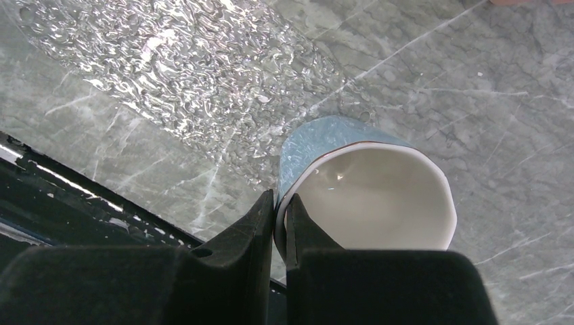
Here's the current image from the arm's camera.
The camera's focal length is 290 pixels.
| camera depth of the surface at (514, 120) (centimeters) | 24.6 |
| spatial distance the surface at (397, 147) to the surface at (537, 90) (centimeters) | 19.9 |
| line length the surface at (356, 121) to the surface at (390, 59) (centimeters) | 5.3 |
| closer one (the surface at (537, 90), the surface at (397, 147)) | surface at (397, 147) |
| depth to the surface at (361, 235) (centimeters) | 17.2 |
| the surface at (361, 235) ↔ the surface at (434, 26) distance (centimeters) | 16.4 |
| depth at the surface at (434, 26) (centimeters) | 21.6 |
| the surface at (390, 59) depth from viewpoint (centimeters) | 22.2 |
